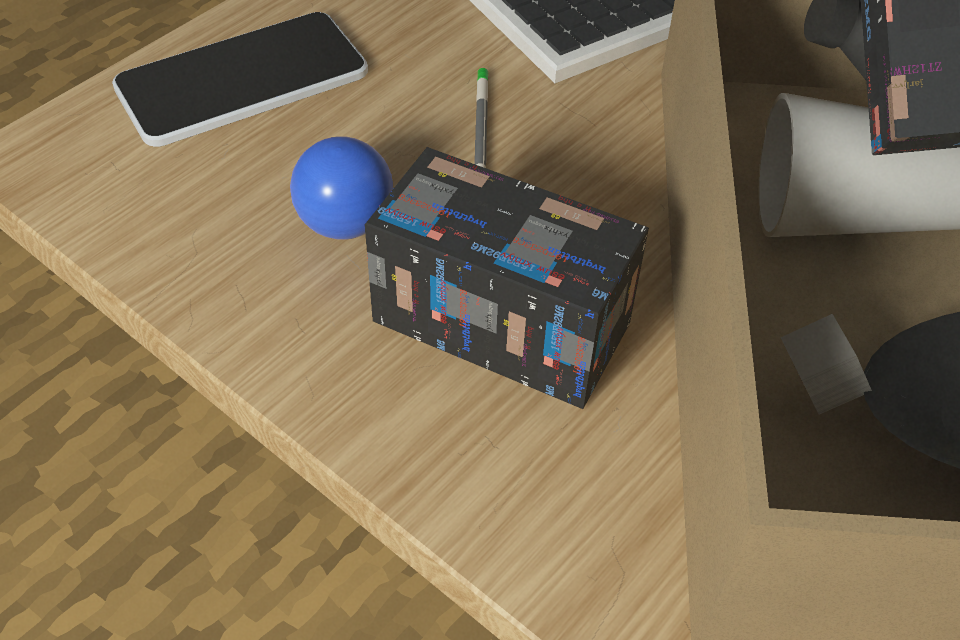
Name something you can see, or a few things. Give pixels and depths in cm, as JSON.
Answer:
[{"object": "box", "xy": [504, 274], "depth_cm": 51.9}, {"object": "block", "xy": [826, 364], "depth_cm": 51.6}]

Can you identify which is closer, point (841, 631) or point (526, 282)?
point (841, 631)

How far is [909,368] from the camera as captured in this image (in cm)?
55.2

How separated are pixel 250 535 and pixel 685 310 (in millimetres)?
1042

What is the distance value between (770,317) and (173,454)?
113.5 centimetres

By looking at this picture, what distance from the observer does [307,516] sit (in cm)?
150.0

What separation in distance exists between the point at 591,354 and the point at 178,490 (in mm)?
1116

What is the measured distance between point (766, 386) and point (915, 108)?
15.3 centimetres

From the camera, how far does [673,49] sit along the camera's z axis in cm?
68.1

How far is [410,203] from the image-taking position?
547 mm

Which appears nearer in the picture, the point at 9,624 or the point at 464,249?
the point at 464,249

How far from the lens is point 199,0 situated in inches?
87.71

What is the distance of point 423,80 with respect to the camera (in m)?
0.726

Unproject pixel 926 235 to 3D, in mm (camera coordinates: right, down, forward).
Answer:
(257, -49, 642)

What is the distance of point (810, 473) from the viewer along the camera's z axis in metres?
0.539

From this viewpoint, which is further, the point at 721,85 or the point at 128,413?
the point at 128,413

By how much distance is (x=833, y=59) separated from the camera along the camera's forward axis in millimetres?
708

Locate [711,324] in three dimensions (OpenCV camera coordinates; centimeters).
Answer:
(10.1, 0.2, 49.0)
